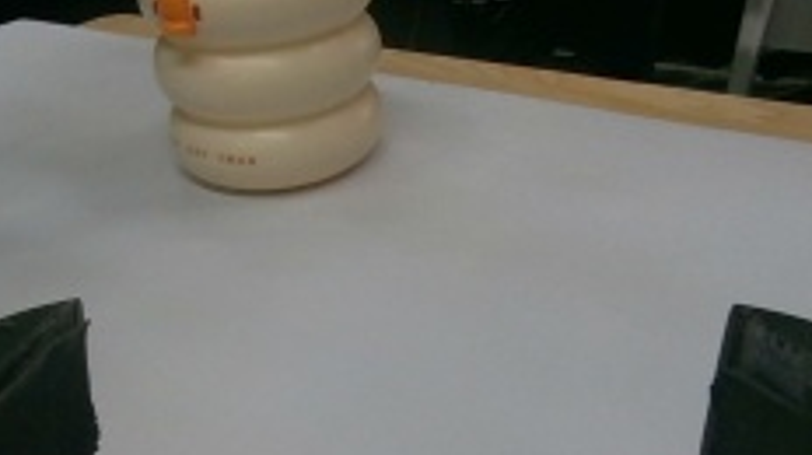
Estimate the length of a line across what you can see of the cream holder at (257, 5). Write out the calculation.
Real span ≈ 9.5 cm
Edge pixels: (160, 73), (378, 41)
Span in pixels = √((378 - 160)² + (73 - 41)²) = 220 px
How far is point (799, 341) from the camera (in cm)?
7.7
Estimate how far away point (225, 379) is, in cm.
24.3
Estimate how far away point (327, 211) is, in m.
0.33
